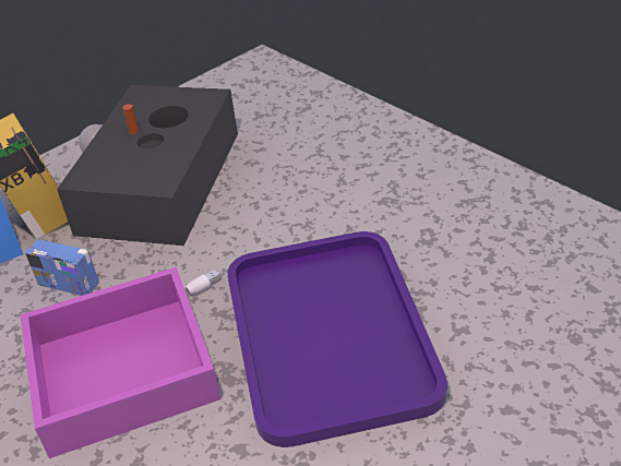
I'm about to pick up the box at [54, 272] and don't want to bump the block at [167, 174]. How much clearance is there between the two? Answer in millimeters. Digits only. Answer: 53
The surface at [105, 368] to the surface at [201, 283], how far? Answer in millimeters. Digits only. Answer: 116
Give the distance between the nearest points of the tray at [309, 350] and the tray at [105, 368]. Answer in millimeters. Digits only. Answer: 23
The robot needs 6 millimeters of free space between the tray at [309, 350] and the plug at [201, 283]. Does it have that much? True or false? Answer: true
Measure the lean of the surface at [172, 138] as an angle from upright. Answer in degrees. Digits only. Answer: 90
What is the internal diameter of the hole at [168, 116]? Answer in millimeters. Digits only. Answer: 44
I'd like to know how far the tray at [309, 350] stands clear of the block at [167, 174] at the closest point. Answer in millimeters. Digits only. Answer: 68
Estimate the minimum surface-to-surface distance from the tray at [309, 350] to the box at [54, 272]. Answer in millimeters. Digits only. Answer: 126
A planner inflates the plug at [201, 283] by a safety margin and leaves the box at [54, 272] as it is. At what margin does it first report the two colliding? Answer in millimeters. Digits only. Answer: 89
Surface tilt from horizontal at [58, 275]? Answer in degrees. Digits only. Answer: 90
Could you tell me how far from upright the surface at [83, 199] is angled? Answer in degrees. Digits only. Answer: 0
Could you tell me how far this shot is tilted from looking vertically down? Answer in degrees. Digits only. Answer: 49
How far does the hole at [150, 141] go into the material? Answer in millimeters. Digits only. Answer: 9
